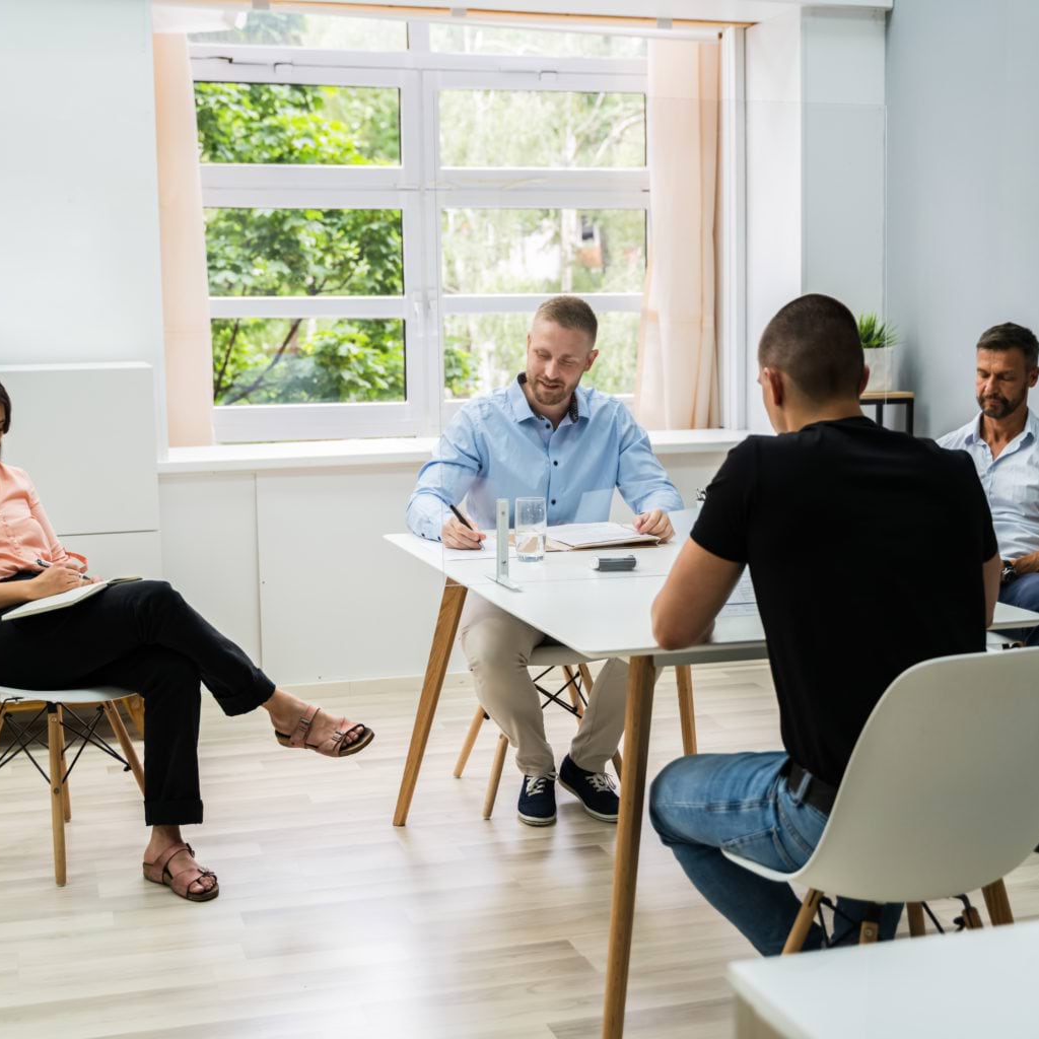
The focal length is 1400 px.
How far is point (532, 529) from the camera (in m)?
3.084
